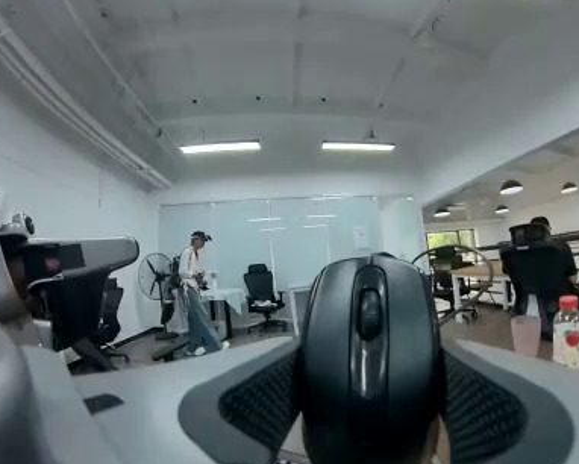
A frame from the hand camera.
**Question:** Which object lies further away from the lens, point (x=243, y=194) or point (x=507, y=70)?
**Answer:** Point (x=243, y=194)

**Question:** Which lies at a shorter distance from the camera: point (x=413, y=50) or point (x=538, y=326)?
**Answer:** Point (x=538, y=326)

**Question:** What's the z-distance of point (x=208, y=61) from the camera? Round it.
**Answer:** Approximately 9 ft

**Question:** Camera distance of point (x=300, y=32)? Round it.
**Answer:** Approximately 8 ft

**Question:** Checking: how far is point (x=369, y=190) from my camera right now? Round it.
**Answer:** Approximately 15 ft

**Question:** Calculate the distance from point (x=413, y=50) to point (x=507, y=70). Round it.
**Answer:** Approximately 4 ft

